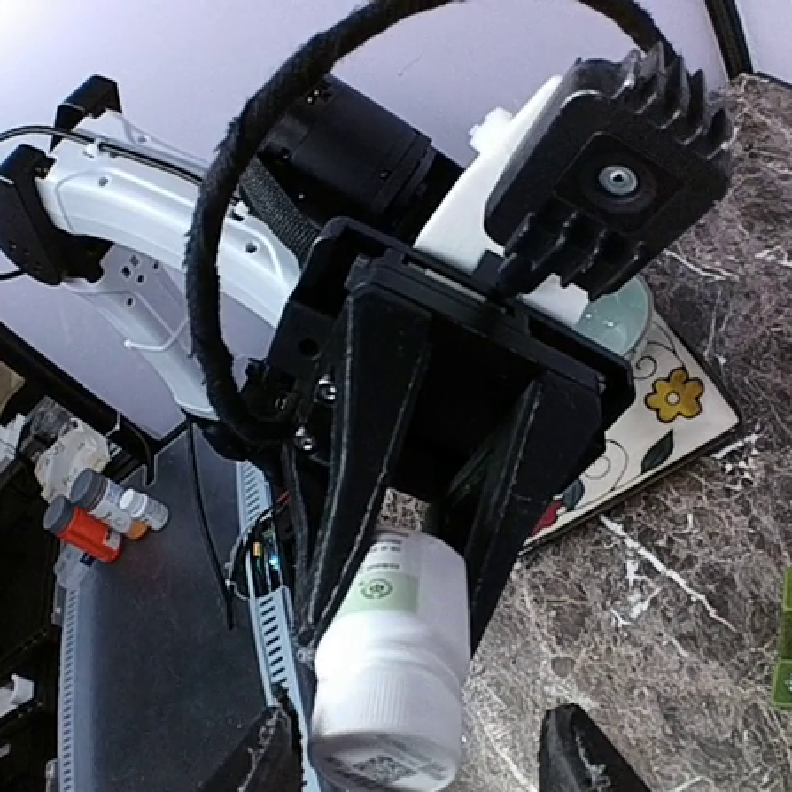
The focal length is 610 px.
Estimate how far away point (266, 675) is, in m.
0.51
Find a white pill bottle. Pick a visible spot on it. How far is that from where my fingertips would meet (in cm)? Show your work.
Where the fingertips would meet: at (419, 734), depth ≈ 9.4 cm
White pill bottle: at (392, 656), depth ≈ 9.3 cm
Forward = object depth − fingertip depth = 9.3 − 9.4 = -0.1 cm
Right of the fingertips ≈ -0.4 cm
Down from the fingertips ≈ -1.5 cm
Distance = √(forward² + right² + down²) = √((-0.1)² + (-0.4)² + (-1.5)²) = 1.6 cm
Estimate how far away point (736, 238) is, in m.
0.51
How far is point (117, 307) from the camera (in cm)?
40.1
